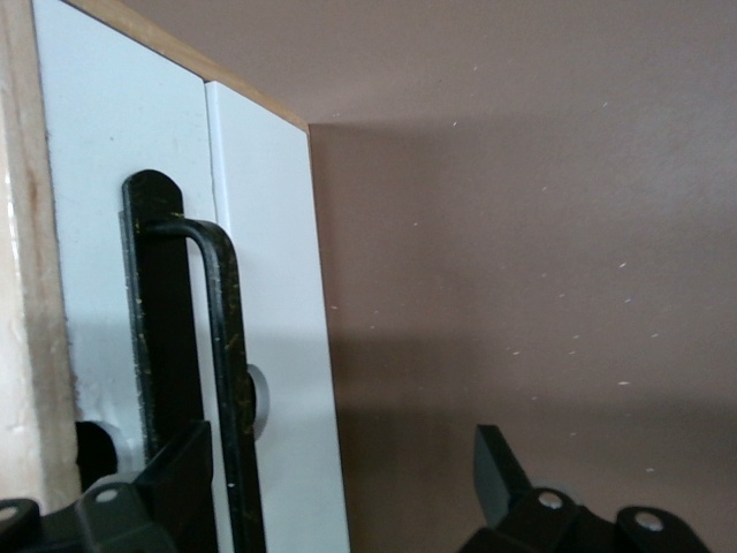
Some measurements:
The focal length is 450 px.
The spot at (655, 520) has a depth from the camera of 95 mm.
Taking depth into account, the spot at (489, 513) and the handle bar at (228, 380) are 101 mm apart.
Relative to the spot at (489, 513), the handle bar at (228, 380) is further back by 38 mm.
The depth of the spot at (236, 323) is 173 mm.
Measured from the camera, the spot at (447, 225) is 298 mm away.
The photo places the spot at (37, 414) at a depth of 129 mm.
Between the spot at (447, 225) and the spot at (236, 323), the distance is 171 mm.
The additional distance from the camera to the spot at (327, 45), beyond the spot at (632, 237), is 61 mm.
